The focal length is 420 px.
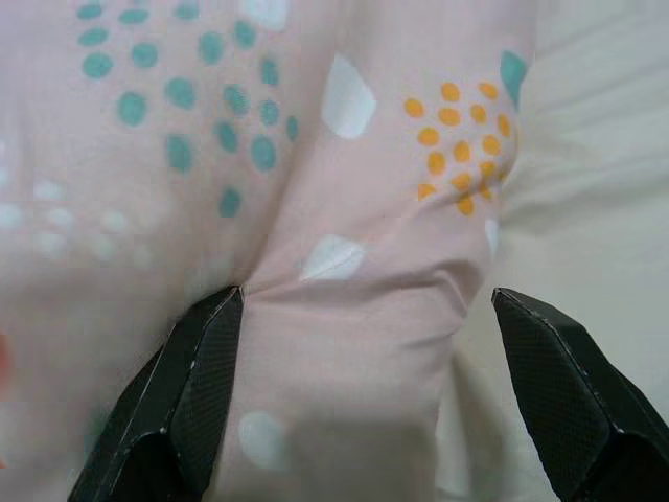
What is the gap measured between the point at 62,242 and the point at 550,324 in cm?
9.8

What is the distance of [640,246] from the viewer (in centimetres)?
18.1

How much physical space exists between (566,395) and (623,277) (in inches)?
4.83

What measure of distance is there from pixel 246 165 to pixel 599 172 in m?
0.19

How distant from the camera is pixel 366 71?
0.12m

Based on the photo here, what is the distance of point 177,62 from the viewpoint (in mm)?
86

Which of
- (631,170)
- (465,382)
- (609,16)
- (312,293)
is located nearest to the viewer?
(312,293)

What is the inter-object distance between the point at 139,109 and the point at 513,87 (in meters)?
0.13

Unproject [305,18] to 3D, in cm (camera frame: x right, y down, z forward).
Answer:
(-0.7, -5.7, 10.6)

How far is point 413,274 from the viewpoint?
0.12m

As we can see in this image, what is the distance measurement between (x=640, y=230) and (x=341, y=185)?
149mm

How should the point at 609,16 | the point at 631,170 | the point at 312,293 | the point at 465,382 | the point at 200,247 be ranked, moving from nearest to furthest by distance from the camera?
the point at 200,247 < the point at 312,293 < the point at 465,382 < the point at 631,170 < the point at 609,16

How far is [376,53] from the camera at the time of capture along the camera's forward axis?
0.13 metres

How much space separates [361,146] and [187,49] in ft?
0.18

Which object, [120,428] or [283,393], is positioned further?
[283,393]

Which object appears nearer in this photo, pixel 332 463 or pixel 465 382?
pixel 332 463

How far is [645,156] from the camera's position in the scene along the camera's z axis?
8.18 inches

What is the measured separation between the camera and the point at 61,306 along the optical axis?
0.07m

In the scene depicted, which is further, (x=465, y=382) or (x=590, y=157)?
(x=590, y=157)

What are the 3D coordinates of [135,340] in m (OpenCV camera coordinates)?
(-0.039, 0.019, 0.083)

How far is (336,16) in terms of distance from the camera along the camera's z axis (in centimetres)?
11.6

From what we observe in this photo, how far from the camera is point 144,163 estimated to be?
0.271ft

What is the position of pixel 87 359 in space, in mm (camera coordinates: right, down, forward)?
(-46, 21, 79)
